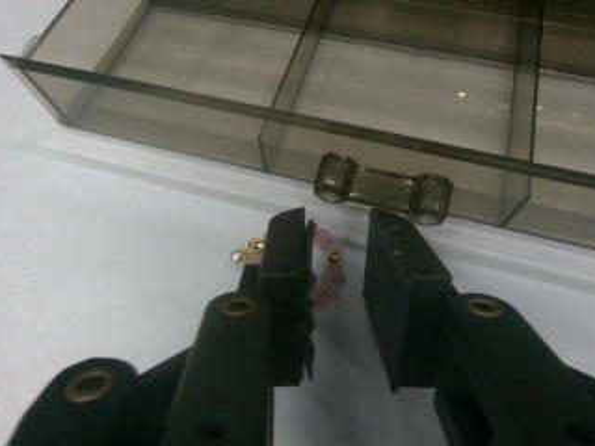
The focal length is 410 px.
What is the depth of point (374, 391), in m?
0.099
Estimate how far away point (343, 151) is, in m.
0.106
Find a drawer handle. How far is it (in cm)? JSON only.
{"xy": [382, 190], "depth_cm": 10.8}
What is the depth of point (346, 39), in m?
0.156
